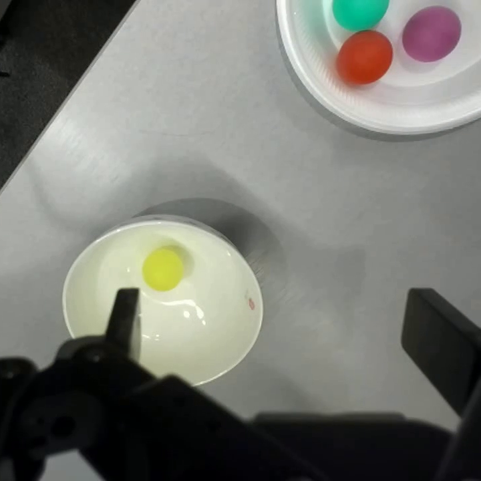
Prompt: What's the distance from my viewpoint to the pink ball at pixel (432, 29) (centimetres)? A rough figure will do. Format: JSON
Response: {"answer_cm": 35}

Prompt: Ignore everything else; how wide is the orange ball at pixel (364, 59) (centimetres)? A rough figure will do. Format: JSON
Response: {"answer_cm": 4}

